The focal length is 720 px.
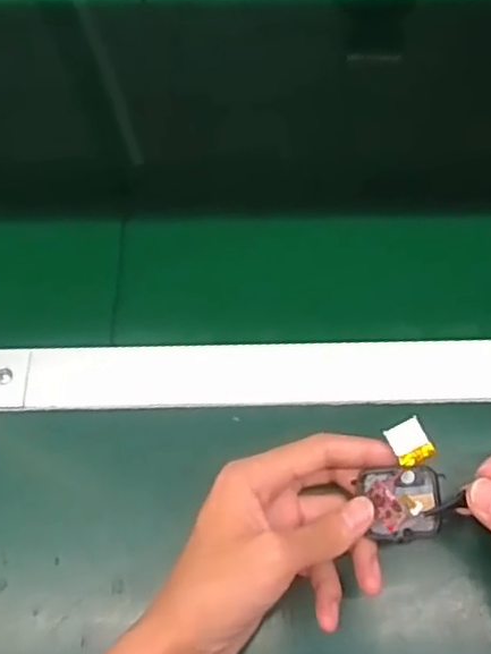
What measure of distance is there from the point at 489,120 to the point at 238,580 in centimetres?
115.5

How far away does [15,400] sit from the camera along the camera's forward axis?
1.523 ft

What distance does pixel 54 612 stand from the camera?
415 millimetres

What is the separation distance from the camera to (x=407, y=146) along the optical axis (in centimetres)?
126.3

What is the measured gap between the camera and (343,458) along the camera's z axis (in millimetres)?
371

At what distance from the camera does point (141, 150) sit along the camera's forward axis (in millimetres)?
971

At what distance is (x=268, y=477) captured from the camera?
0.37 m

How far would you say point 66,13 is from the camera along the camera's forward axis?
0.74 meters

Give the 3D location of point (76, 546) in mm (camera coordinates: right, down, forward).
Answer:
(-97, 129, 427)

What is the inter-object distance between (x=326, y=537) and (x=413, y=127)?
1039 millimetres

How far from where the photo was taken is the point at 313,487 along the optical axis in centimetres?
39.9

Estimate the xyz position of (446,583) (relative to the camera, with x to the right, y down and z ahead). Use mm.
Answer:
(118, 150, 408)

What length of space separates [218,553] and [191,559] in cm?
1.6

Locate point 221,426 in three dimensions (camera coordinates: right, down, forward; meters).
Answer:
(-0.013, 0.063, 0.450)

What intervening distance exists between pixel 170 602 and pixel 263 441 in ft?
0.43

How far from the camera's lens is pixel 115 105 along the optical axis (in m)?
0.85
